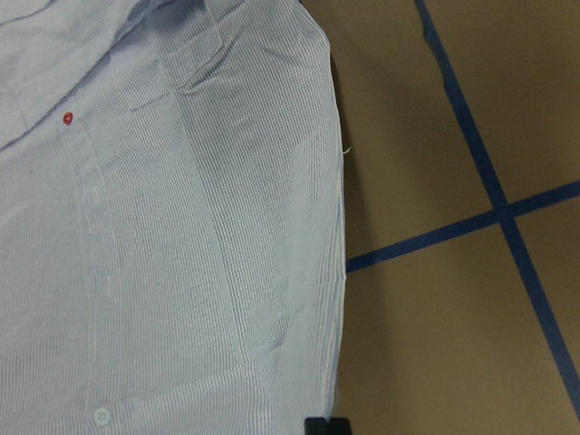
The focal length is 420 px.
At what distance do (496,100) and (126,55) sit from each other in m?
0.312

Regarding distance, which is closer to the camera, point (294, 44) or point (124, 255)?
point (294, 44)

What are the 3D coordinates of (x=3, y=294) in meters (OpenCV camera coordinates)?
(-0.285, 0.078, 0.413)

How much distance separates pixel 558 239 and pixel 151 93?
13.35 inches

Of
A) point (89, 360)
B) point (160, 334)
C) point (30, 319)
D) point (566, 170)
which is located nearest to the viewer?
point (566, 170)

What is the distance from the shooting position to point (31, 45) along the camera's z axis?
40.6cm

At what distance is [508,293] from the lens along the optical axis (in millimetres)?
295

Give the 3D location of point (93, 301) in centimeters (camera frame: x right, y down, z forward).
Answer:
(-17.8, 7.7, 37.9)

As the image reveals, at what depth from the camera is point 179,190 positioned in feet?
1.155

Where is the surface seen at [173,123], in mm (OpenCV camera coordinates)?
(-101, -79, 359)

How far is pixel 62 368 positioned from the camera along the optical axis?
1.231 feet

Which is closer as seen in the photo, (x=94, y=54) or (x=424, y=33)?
(x=424, y=33)

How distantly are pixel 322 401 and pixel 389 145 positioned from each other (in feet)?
0.682

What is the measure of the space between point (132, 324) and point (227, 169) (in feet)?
0.508

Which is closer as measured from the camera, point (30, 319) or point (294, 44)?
point (294, 44)

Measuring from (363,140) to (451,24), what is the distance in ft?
0.341

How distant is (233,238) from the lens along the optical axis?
334 millimetres

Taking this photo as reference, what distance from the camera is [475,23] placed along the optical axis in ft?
0.990

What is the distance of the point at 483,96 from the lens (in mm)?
301

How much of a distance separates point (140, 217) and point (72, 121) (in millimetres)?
126

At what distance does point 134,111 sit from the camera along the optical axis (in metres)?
0.375

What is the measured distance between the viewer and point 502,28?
0.973 ft

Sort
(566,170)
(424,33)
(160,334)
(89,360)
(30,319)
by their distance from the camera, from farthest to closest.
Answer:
(30,319), (89,360), (160,334), (424,33), (566,170)
